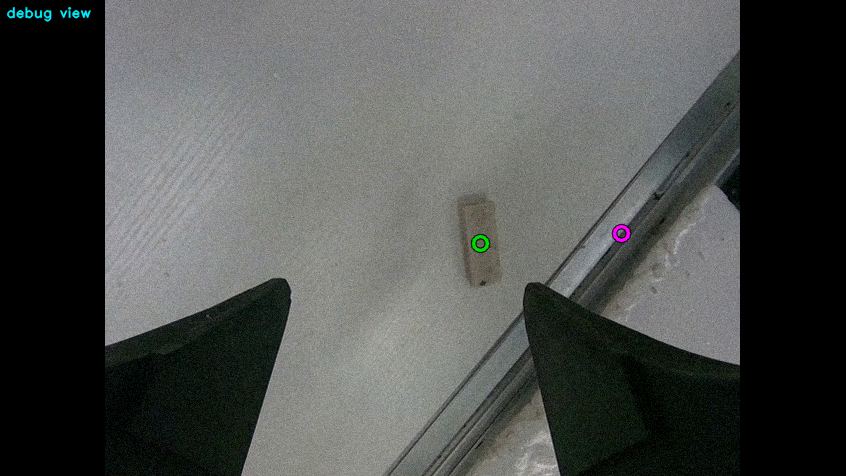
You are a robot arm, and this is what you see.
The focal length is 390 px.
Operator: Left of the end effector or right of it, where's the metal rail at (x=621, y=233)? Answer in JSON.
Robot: {"value": "right"}
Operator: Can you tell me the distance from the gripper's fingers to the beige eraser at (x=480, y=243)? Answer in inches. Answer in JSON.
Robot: {"value_in": 4.2}
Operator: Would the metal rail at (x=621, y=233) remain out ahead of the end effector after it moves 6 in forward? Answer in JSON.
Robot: {"value": false}
